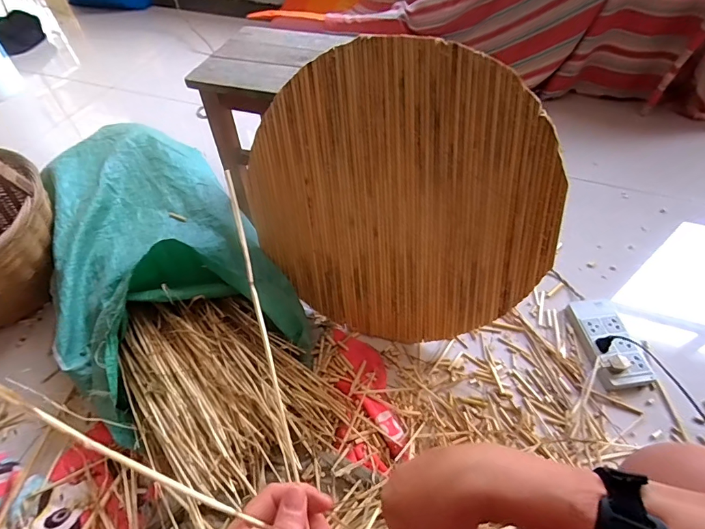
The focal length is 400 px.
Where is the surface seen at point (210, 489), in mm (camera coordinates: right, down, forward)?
(-223, 354, 622)

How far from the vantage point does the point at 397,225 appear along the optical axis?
736 millimetres

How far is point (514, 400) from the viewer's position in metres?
0.80

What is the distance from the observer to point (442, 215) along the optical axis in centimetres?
70.1

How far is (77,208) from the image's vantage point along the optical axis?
89.7cm

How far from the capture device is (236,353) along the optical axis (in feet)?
2.40

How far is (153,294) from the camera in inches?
29.66

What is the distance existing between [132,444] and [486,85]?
2.790 feet

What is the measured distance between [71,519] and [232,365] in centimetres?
36.1

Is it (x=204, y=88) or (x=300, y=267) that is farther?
(x=300, y=267)

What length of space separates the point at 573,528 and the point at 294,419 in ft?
1.70

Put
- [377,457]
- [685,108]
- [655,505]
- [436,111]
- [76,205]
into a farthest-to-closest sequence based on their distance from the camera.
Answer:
1. [685,108]
2. [76,205]
3. [377,457]
4. [436,111]
5. [655,505]

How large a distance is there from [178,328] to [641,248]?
1229 millimetres

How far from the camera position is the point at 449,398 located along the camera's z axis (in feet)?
2.63

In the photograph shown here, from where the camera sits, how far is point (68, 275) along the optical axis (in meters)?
0.81

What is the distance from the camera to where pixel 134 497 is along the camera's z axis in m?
0.67

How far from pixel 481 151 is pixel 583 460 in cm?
59.3

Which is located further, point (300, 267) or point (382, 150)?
point (300, 267)

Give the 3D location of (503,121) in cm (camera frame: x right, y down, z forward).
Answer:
(22.9, -21.7, 59.9)

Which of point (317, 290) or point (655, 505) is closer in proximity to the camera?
point (655, 505)

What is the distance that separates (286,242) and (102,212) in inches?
19.10

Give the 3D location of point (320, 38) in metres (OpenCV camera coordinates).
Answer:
(-0.067, -0.473, 0.828)

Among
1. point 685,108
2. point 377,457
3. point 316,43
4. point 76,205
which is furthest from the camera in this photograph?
point 685,108
